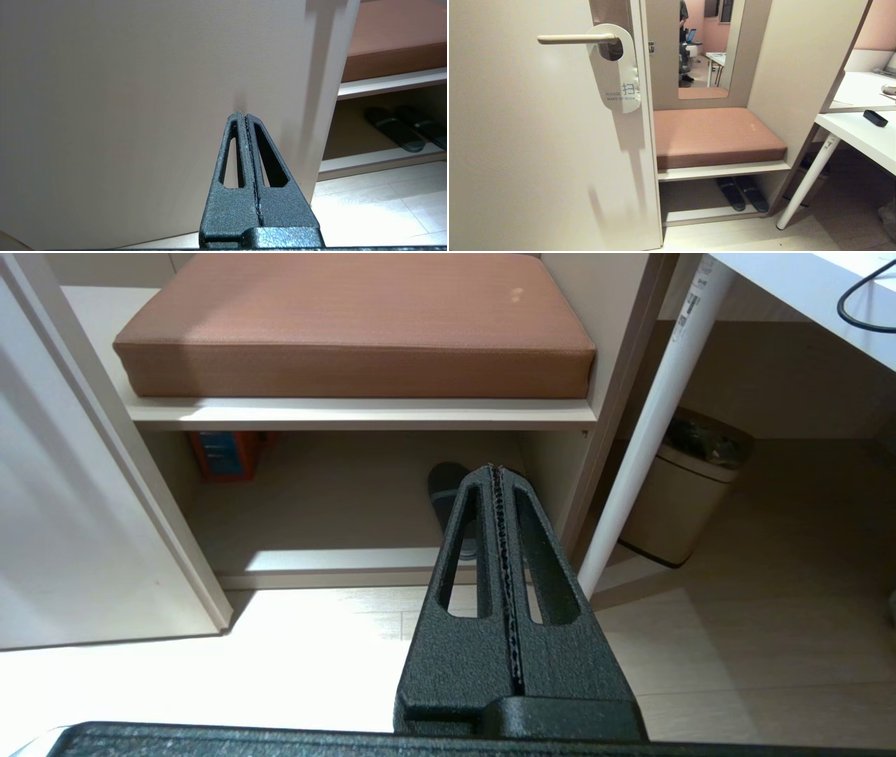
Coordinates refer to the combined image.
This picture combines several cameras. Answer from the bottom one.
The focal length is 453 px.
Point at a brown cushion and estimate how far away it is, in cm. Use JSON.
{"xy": [350, 323], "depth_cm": 68.0}
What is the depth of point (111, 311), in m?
0.90
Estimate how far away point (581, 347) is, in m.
0.68
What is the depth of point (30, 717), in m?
0.76
